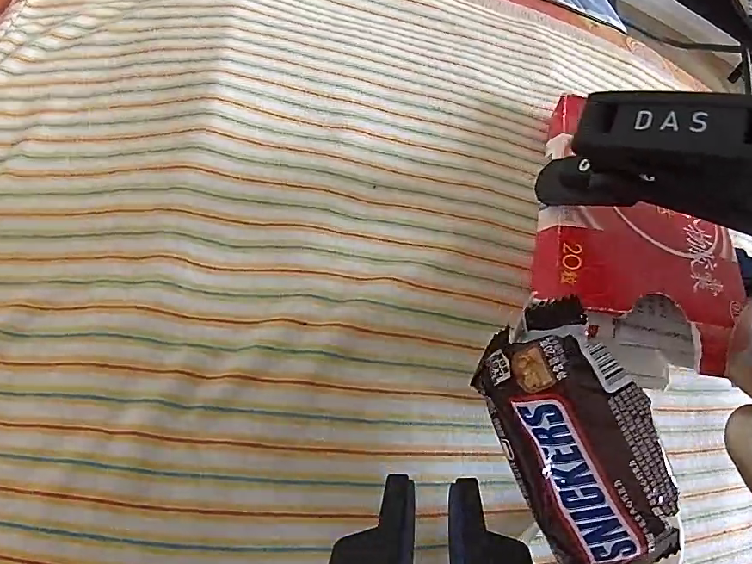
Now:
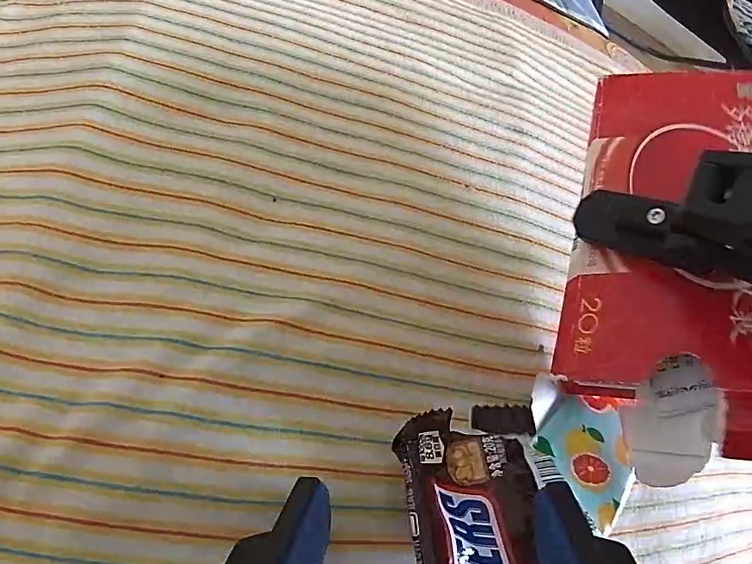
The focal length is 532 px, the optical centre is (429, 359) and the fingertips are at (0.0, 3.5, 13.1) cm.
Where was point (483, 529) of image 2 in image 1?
[560, 430]
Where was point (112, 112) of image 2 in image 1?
[226, 119]
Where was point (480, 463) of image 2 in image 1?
[544, 368]
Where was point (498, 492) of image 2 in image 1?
[566, 391]
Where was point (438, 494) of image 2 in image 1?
[516, 409]
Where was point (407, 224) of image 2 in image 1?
[483, 202]
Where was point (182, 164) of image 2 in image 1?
[292, 161]
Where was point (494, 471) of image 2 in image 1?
[558, 373]
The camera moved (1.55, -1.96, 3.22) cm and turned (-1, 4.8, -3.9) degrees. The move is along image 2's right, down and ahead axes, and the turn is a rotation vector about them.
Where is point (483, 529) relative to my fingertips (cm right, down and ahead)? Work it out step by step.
In image 1: (560, 430)
Lens distortion: small
Corrected for the turn = (560, 430) rotated by (1, -4.8, 3.9) degrees = (509, 427)
Parallax in y = 427 − 529 = -102 px
Pixels from centre = 427 − 359 = 68 px
Depth = (focal length × move down − pixels from centre × move ahead) / parallax = (532 × (-1.96) − 68 × 3.22) / (-102) = (-1042.72 − 218.96) / (-102) = -1261.68 / (-102) = 12.4 cm
Right of the camera = (x − centre x) × depth / focal length = (483 − 429) × 12.4 / 532 = 1.3 cm
Down from the camera = (y − centre y) × depth / focal length = (529 − 359) × 12.4 / 532 = 4.0 cm
Offset = (right, down, depth) − fingertips = (1.3, 4.0, 12.4) − (0.0, 3.5, 13.1) = (1.3, 0.5, -0.7) cm
Between the fingers? yes
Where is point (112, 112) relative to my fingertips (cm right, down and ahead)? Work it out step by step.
In image 1: (226, 119)
Lens distortion: too large to triangulate
Depth ≈ 13.1 cm
Right of the camera ≈ -9.9 cm
Down from the camera ≈ -7.7 cm
Offset = (right, down, depth) − fingertips = (-9.9, -7.7, 13.1) − (0.0, 3.5, 13.1) = (-9.9, -11.2, 0.0) cm
Between the fingers? no
